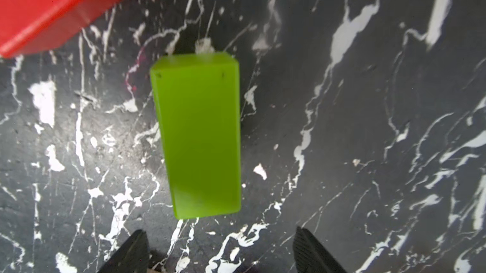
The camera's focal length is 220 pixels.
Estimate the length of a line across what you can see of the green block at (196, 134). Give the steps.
True size ≈ 2.8 cm
Edges: (161, 138), (239, 130)
Size in the image = √((239 - 161)² + (138 - 130)²) = 78 px
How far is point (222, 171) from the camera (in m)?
0.09
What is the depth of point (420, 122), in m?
0.13
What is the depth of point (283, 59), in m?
0.10
